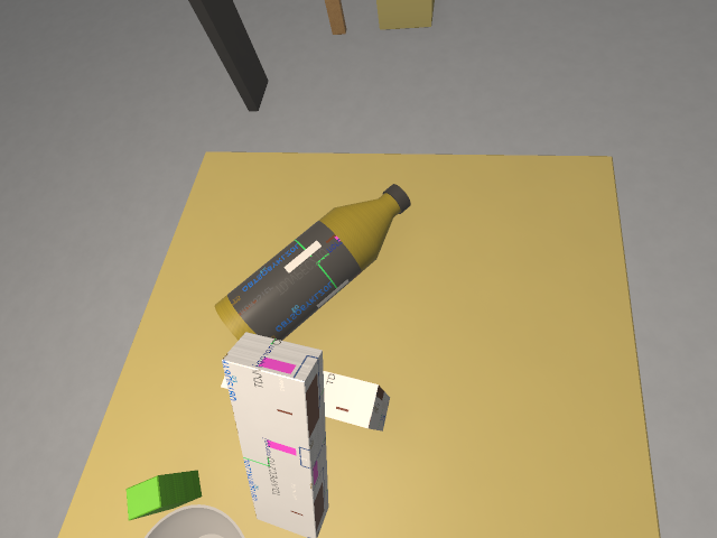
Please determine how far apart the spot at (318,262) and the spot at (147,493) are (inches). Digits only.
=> 9.1
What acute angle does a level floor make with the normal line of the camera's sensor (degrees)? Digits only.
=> 64
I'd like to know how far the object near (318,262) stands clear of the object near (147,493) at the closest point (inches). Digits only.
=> 4.6
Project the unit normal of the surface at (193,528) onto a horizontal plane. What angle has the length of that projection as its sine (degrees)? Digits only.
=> 46
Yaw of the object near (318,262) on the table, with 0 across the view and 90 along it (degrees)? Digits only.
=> 40
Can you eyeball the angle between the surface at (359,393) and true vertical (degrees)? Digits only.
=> 90
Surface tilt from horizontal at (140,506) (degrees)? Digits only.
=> 0
